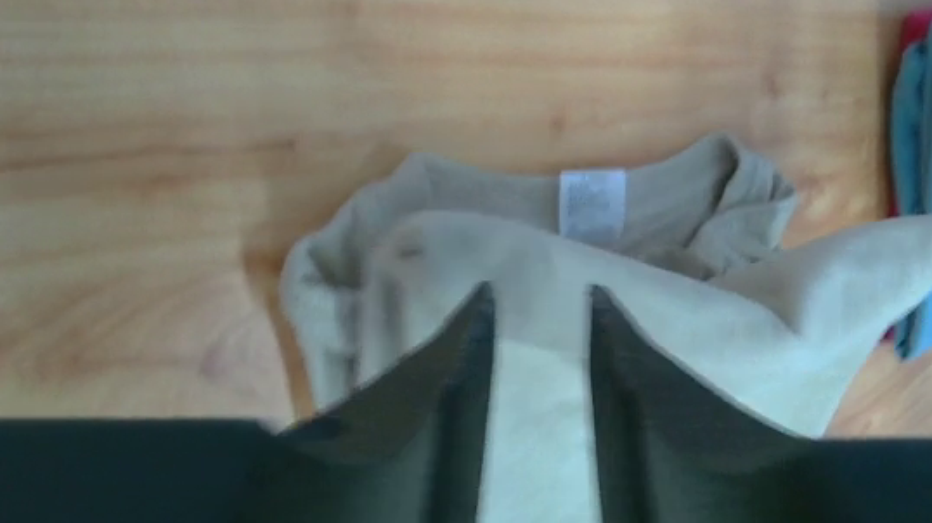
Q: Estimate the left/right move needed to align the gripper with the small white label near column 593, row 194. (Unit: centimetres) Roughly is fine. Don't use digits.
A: right two centimetres
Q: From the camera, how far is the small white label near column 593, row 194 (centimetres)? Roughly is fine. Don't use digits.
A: twenty-seven centimetres
